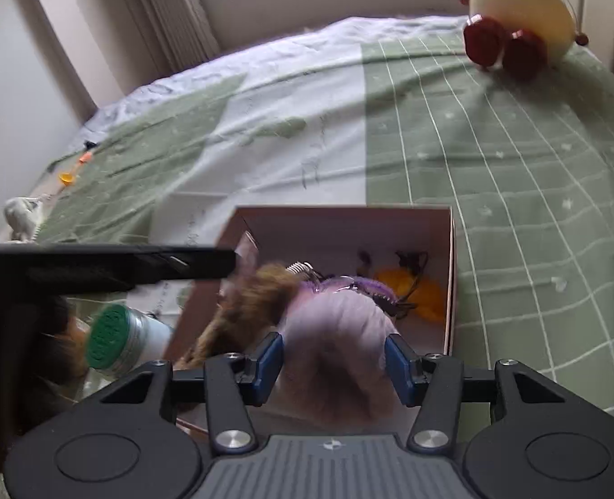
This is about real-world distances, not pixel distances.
Pixel (469,259) and pixel (254,129) are 38.7 cm apart.
Pixel (469,259) sits 27.5 cm from the camera.
The camera sees pixel (511,92) at a depth of 43.0 cm.
Pixel (427,81) has a depth from the camera of 50.8 cm.
